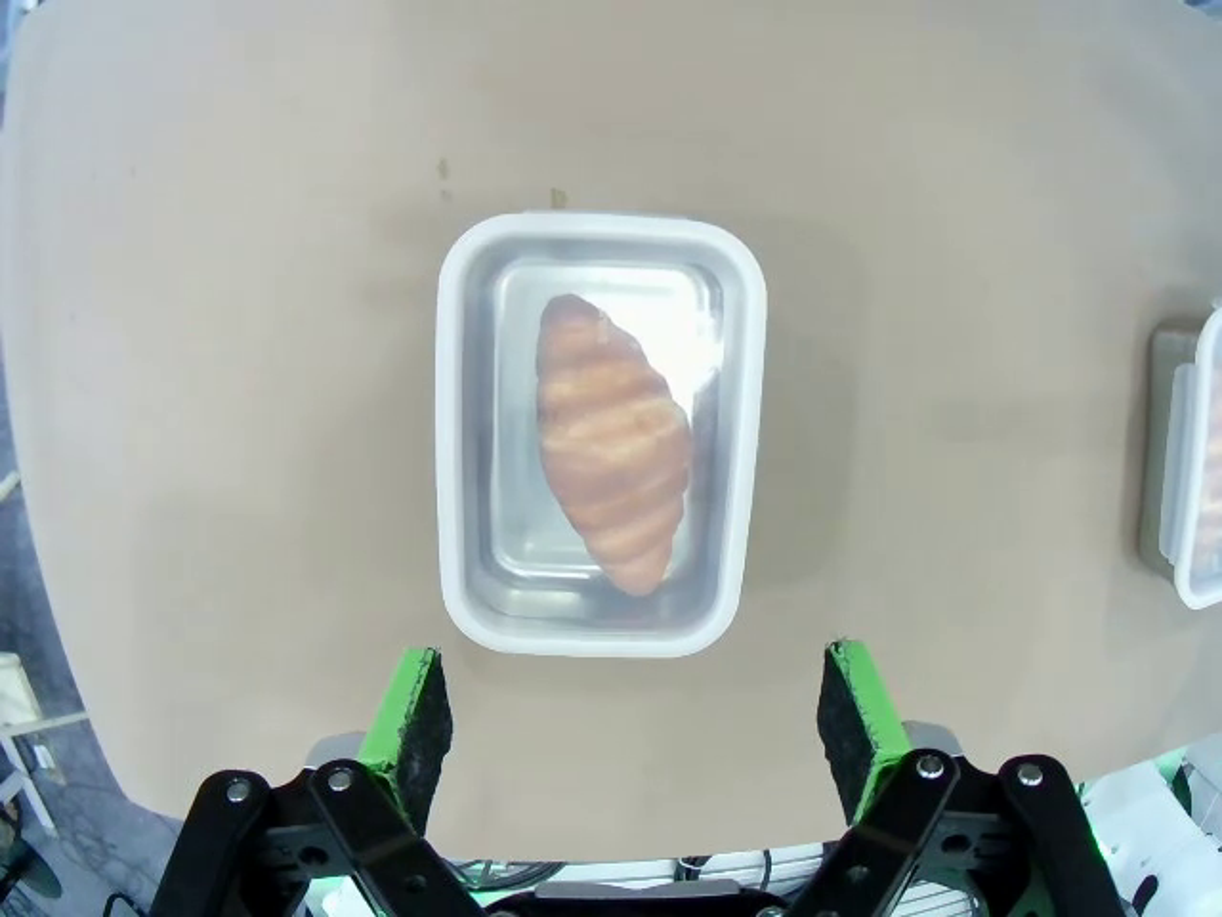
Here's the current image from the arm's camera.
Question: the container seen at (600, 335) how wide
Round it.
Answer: About 14 cm across.

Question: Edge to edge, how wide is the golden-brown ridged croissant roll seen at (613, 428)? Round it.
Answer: Somewhere near 7 cm.

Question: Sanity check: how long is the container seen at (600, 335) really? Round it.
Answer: around 20 cm

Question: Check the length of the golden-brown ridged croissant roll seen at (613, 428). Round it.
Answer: Estimated 12 cm.

